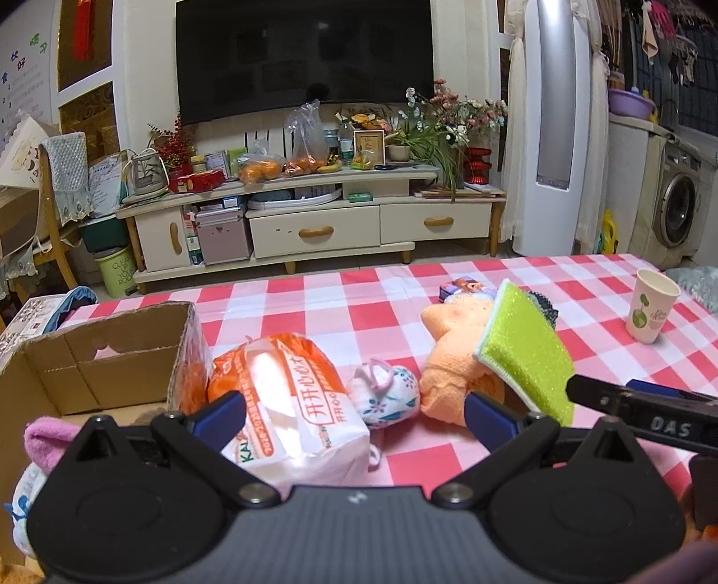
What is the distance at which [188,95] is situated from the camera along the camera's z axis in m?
1.17

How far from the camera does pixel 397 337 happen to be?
349 mm

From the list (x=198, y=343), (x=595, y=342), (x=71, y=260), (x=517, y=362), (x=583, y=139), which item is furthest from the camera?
(x=71, y=260)

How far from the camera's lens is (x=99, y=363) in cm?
22.7

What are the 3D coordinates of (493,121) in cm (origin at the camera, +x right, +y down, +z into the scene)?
(60.4, -77.8, 130.1)

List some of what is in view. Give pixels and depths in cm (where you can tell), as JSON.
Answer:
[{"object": "orange-and-white tissue pack", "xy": [286, 404], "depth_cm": 18.5}, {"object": "cardboard box", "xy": [102, 358], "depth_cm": 22.7}, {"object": "orange plush", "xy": [454, 358], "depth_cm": 22.2}, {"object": "small picture box", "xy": [461, 286]}]

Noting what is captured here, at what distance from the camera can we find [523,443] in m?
0.07

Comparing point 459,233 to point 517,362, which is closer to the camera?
point 517,362

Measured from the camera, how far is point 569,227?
1.31 meters

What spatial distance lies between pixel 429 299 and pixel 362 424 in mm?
254

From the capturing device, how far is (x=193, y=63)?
110.1cm

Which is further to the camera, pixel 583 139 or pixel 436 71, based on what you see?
pixel 436 71

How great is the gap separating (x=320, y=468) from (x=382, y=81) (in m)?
1.52

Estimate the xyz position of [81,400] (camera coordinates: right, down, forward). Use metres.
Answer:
(-0.271, 0.100, 0.232)

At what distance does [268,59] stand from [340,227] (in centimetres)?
82.8

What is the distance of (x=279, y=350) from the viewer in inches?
8.79

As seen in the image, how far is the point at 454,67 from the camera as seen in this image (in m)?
1.32

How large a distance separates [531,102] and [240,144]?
1.28 m
